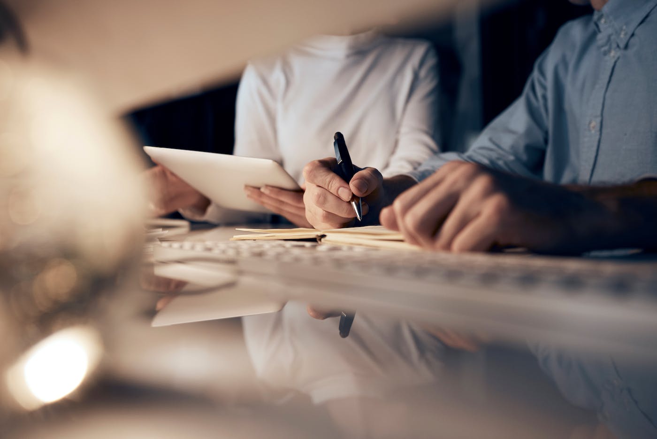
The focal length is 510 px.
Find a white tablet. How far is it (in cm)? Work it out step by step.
Position in the image: (224, 175)
Endpoints: (144, 150), (299, 189)
Span in the image = √((299 − 144)² + (189 − 150)²) = 160 px
Physical span ≈ 25.8 cm
Depth = focal length × physical span ÷ span in the image = 510 × 25.8 ÷ 160 = 82.2 cm
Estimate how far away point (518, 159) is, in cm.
106.0
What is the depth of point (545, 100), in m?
1.070
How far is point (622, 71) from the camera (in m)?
0.881
